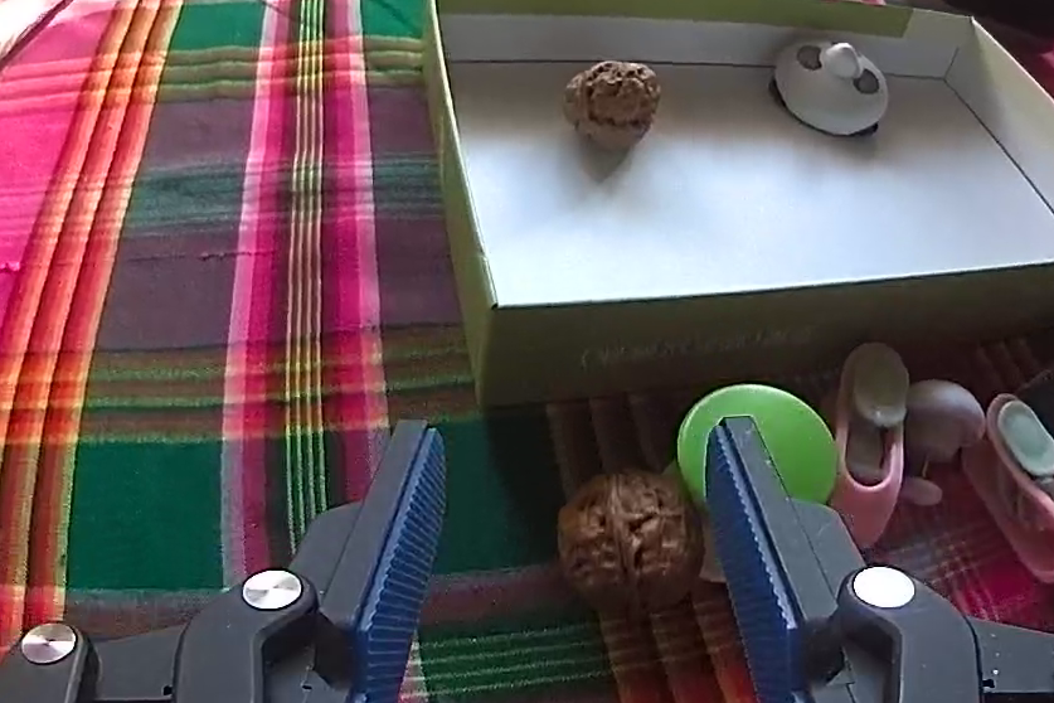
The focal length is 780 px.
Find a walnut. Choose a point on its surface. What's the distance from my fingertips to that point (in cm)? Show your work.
Where the fingertips would meet: pixel (570, 445), depth: about 13.1 cm
Walnut: pixel (613, 103), depth: about 23.2 cm
Ahead = object depth - fingertip depth = 23.2 - 13.1 = 10.1 cm
Right of the fingertips: about 1.3 cm
Down from the fingertips: about -7.7 cm
Distance = sqrt(ahead^2 + right^2 + down^2) = sqrt(10.1^2 + 1.3^2 + (-7.7)^2) = 12.8 cm
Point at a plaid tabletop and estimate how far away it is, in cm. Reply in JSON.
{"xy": [68, 343], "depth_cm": 16.8}
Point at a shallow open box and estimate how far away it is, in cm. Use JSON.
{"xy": [776, 304], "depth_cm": 17.1}
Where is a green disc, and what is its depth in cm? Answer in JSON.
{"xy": [804, 452], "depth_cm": 14.5}
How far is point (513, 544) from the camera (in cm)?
15.6
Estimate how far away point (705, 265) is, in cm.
22.1
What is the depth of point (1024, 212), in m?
0.27
